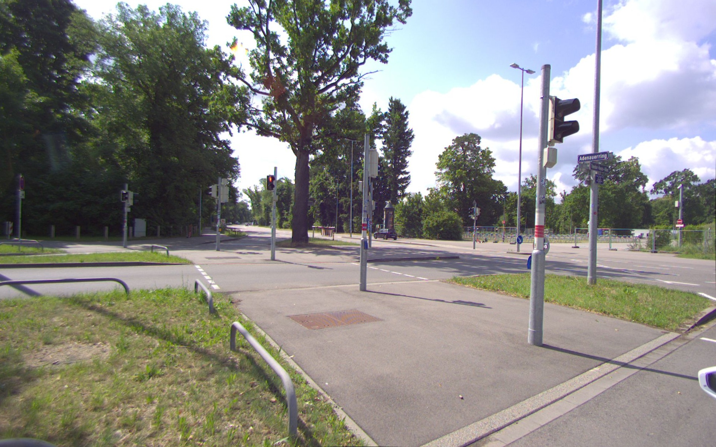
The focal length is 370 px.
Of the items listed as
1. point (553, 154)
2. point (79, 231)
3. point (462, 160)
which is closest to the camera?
point (553, 154)

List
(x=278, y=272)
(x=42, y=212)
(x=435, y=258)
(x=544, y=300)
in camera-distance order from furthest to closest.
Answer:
(x=42, y=212) → (x=435, y=258) → (x=278, y=272) → (x=544, y=300)

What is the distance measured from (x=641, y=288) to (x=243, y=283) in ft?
30.1

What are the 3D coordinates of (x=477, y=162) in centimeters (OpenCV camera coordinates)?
(2507, -1315, 7911)

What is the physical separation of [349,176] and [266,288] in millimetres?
71155

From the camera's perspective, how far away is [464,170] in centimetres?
7860

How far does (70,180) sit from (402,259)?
25283 millimetres

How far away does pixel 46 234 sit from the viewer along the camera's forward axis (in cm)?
2412

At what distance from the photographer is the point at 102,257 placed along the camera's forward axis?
10.9m

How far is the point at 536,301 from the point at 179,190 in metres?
31.5

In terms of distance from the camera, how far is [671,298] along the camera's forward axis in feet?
24.8

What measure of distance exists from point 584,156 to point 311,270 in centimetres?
811

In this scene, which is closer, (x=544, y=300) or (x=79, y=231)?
(x=544, y=300)

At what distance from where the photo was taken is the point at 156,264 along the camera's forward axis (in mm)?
10876

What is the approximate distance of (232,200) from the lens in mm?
64919

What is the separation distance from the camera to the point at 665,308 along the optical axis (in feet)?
21.9

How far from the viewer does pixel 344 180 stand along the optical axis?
252 feet

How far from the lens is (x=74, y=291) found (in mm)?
6281

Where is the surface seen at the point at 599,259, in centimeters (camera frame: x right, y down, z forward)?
(1250, 168, 1923)

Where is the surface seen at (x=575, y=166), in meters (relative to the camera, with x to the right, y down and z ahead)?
(5.61, -1.51, 9.61)

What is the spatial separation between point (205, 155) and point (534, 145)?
91.4 ft

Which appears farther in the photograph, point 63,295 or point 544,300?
point 544,300

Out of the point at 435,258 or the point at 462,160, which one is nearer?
the point at 435,258
